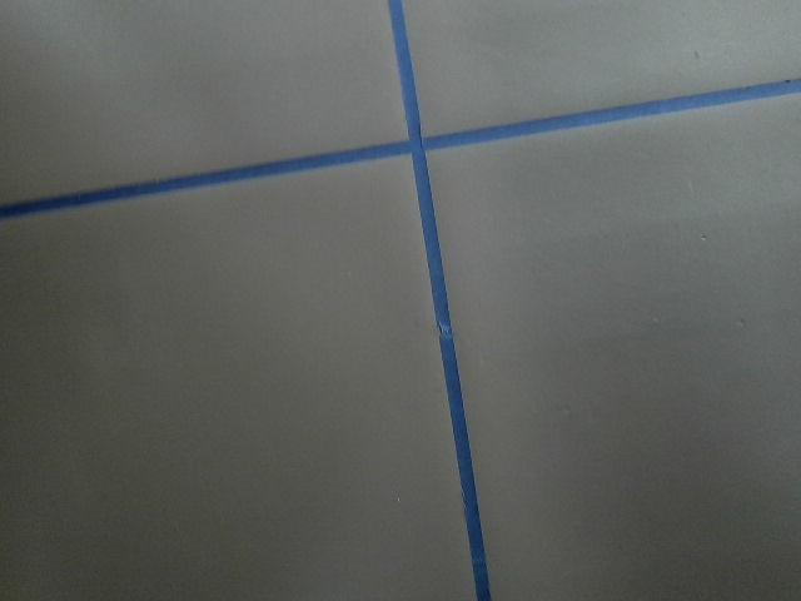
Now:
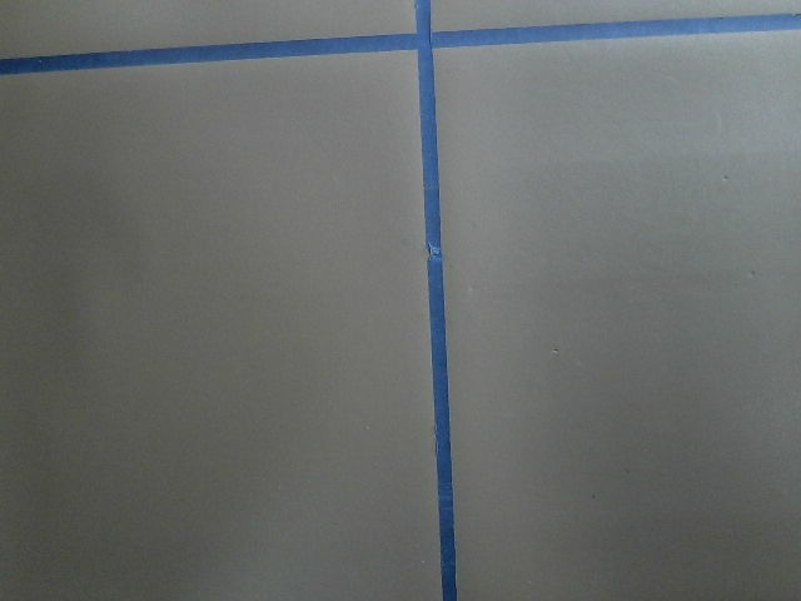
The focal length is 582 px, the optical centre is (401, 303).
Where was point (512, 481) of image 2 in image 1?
[540, 539]
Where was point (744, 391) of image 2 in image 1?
[749, 432]
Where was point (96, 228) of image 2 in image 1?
[138, 339]
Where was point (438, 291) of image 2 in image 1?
[452, 366]
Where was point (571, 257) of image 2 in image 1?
[571, 323]
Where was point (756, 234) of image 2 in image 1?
[740, 286]
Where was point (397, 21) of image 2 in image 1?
[391, 132]
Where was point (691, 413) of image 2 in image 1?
[702, 458]
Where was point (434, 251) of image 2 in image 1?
[445, 329]
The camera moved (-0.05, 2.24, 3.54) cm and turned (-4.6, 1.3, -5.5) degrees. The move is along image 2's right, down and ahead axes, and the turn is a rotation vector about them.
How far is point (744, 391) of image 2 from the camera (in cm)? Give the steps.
In image 1: (749, 432)
Lens distortion: small
Corrected for the turn = (749, 432) rotated by (4.6, -1.3, 5.5) degrees = (715, 413)
Shift in x = 715 - 744 = -29 px
Pixels from centre = 715 - 401 = 314 px
Depth = (focal length * move right - pixels from centre * move ahead) / shift = (582 * (-0.05) - 314 * 3.54) / (-29) = (-29.1 - 1111.56) / (-29) = -1140.66 / (-29) = 39.3 cm
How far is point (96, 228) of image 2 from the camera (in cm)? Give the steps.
In image 1: (138, 339)
Lens distortion: small
Corrected for the turn = (138, 339) rotated by (4.6, -1.3, 5.5) degrees = (122, 266)
Shift in y = 266 - 228 = 38 px
Pixels from centre = 266 - 303 = -37 px
Depth = (focal length * move down - pixels from centre * move ahead) / shift = (582 * 2.24 - (-37) * 3.54) / 38 = (1303.68 - (-130.98)) / 38 = 1434.66 / 38 = 37.8 cm
